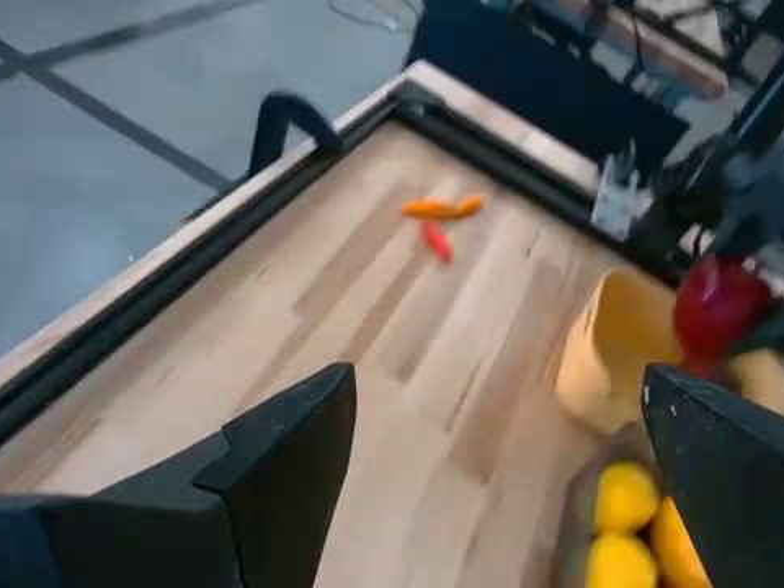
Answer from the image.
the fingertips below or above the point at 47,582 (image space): above
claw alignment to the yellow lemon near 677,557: 14.7 cm right, 24.8 cm down
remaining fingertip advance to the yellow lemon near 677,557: 19.5 cm
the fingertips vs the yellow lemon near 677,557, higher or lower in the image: higher
